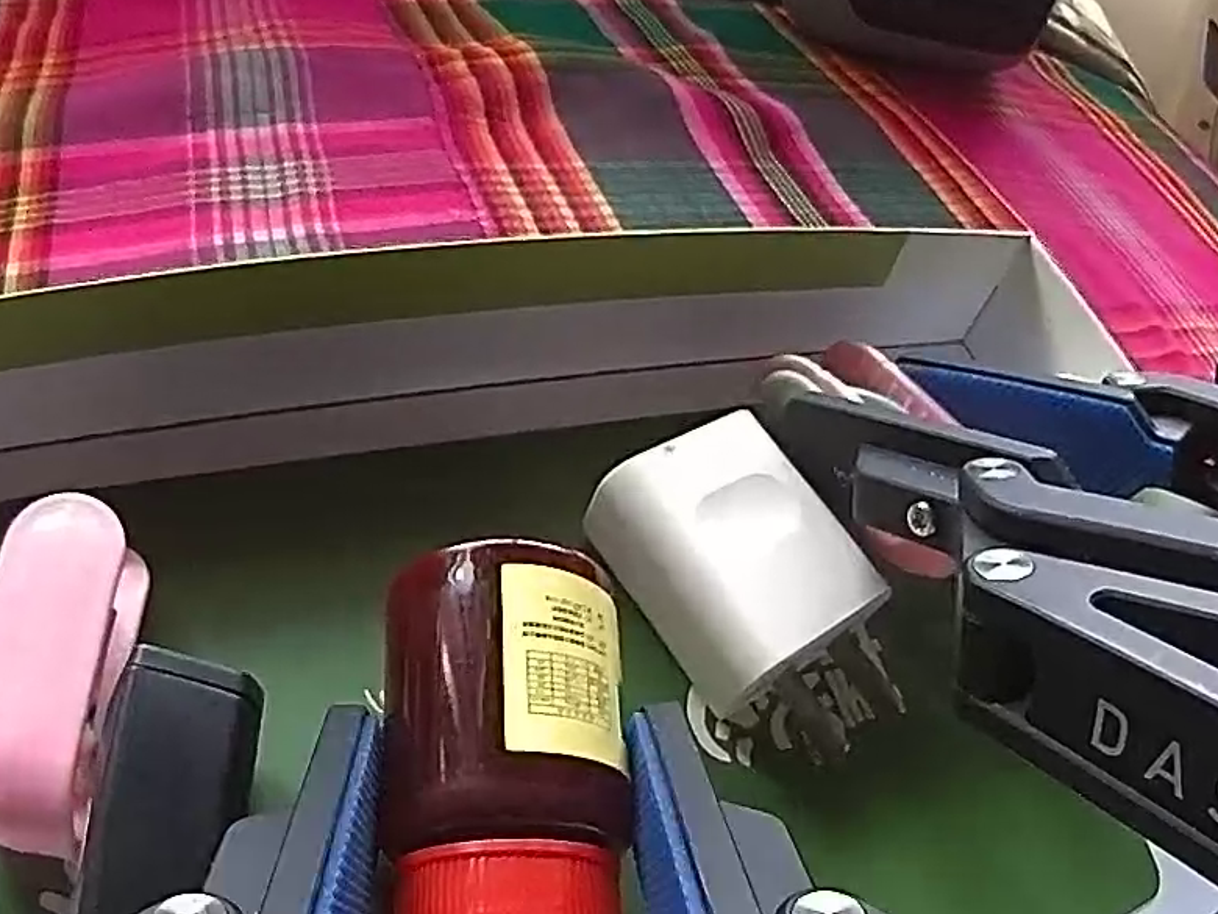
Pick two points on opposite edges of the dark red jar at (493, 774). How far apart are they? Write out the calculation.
Physical span ≈ 2.8 cm
Edge pixels: (386, 774), (628, 774)
Span in pixels = 628 - 386 = 242 px
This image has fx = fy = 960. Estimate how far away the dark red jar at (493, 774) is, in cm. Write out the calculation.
Depth = focal length · physical span / span in pixels = 960 · 2.8 / 242 = 11.1 cm
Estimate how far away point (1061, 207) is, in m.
0.273
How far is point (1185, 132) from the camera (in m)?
0.431
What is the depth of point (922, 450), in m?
0.134
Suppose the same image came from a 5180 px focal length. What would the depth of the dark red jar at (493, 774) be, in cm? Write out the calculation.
Depth = focal length · physical span / span in pixels = 5180 · 2.8 / 242 = 59.9 cm
